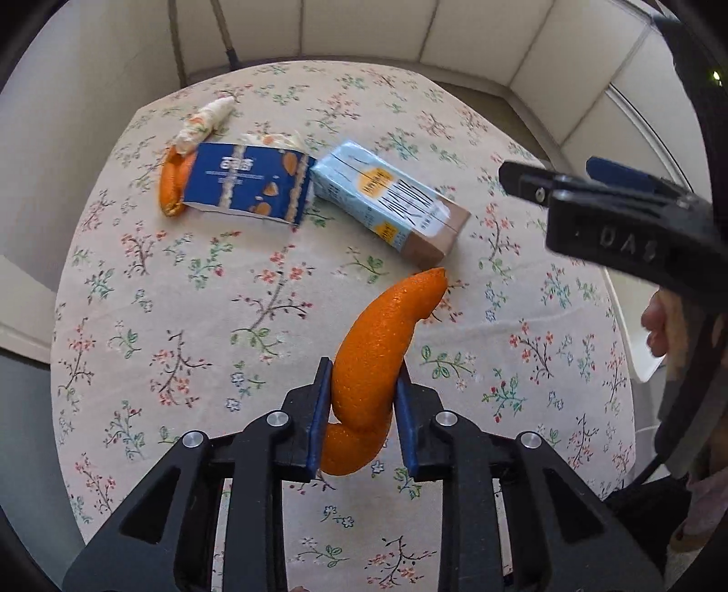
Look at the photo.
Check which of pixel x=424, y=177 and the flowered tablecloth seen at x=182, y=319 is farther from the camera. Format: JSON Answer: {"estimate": "pixel x=424, y=177"}
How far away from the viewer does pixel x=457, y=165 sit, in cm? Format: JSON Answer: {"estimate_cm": 26.4}
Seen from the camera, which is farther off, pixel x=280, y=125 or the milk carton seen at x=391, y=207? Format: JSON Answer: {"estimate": "pixel x=280, y=125"}
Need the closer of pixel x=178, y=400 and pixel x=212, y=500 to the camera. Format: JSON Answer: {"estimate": "pixel x=212, y=500"}
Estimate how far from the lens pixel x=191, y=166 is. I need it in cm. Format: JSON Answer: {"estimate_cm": 18.4}
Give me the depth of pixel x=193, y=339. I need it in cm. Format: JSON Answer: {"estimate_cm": 17.0}
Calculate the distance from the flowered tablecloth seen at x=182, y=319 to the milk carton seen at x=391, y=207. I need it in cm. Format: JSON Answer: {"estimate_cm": 17.2}
